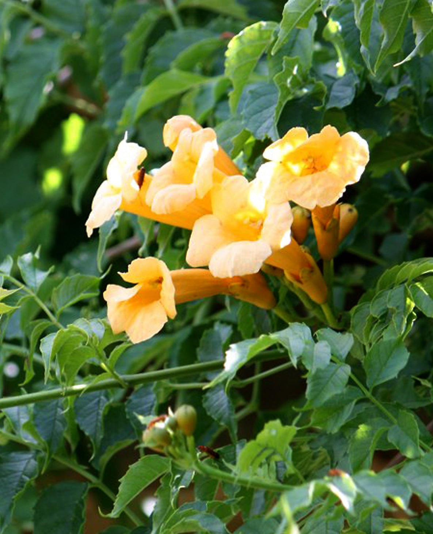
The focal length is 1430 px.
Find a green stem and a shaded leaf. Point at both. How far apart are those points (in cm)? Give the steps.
Green stem: pixel (239, 478), depth ≈ 57.4 cm
Shaded leaf: pixel (139, 480), depth ≈ 66.3 cm
Difference across the image ≈ 4.7 cm
Depth difference = 66.3 - 57.4 = 8.9 cm
Straight-line distance = sqrt(difference across the image^2 + depth difference^2) = sqrt(4.7^2 + 8.9^2) = 10.1 cm
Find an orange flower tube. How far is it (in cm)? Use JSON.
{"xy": [169, 292], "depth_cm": 64.3}
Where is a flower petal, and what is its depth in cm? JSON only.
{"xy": [239, 258], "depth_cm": 62.4}
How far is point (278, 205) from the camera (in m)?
0.639
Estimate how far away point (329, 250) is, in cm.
70.2
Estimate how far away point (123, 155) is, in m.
0.689
